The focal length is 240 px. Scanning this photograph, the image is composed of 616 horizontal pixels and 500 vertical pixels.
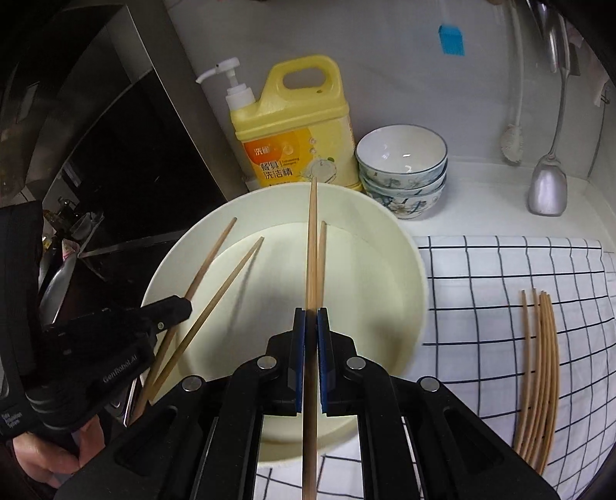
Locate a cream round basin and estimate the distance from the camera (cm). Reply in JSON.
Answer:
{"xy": [418, 277], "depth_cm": 16.7}

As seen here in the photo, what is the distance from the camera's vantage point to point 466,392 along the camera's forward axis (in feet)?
0.522

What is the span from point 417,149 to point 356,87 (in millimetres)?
118

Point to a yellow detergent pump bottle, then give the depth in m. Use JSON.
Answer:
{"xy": [297, 131], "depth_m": 0.237}

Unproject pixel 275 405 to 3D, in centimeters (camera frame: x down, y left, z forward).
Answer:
(4.6, 1.1, 6.6)

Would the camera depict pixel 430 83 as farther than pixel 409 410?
Yes

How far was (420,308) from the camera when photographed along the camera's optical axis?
15.2cm

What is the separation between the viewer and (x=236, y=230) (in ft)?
1.018

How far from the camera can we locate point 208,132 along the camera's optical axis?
0.295 metres

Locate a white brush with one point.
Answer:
(514, 142)

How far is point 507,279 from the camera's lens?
0.675 ft

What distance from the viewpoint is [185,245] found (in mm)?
274

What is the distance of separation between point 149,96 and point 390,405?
14.83 inches

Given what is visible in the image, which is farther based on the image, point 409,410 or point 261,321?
point 261,321

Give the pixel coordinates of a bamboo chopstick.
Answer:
[208, 262]

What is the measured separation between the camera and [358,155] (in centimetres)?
26.2

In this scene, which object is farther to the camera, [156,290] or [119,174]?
[119,174]

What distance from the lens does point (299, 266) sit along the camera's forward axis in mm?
268

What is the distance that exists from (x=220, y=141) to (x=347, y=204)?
0.781ft

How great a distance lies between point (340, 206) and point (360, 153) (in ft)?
0.256

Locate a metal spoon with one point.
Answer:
[549, 189]

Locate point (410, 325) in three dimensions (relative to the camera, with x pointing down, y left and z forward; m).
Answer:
(0.050, -0.080, 0.170)
